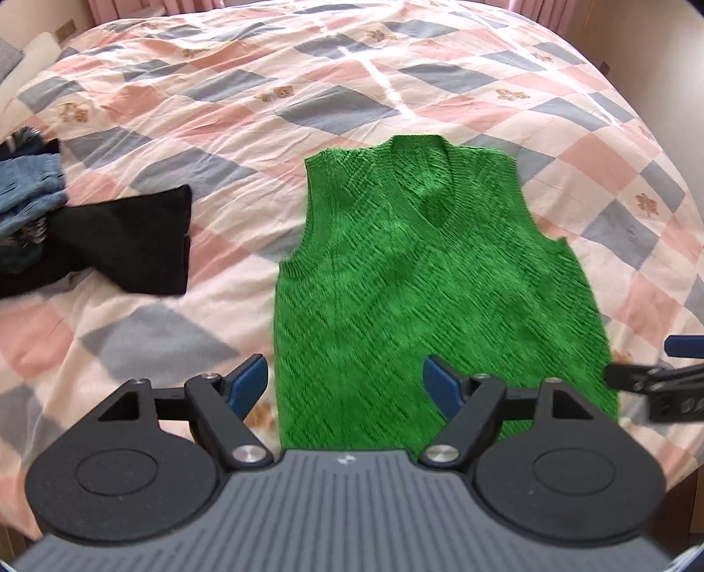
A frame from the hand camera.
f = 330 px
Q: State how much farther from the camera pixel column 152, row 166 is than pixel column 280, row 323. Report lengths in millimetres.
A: approximately 105 millimeters
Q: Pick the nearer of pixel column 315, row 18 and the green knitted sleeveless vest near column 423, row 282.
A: the green knitted sleeveless vest near column 423, row 282
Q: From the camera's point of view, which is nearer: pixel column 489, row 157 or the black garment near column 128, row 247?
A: the black garment near column 128, row 247
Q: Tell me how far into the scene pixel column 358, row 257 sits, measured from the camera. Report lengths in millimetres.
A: approximately 379 millimeters
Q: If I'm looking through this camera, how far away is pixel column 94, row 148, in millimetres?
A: approximately 475 millimeters
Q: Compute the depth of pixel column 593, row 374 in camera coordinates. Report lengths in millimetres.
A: approximately 313 millimeters
